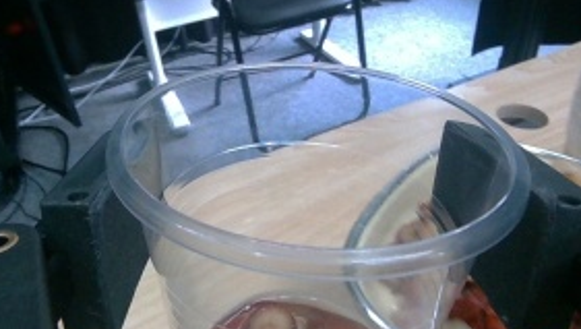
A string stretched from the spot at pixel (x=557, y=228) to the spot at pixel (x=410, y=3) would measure 2607 millimeters.
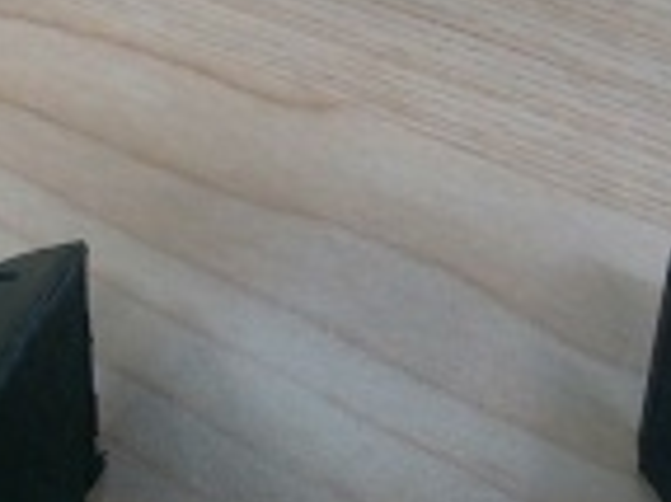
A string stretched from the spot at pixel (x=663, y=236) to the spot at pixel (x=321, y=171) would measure 41 millimeters.
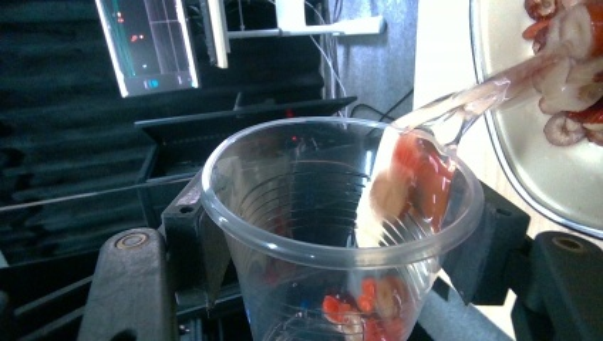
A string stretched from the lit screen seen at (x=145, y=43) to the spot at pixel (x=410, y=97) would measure 1220 millimeters.
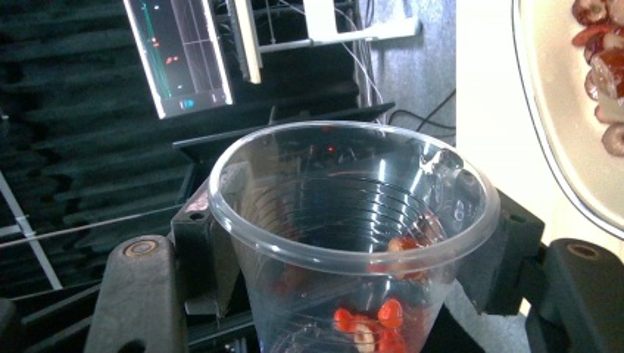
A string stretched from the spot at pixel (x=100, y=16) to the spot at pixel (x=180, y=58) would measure 670 millimeters.
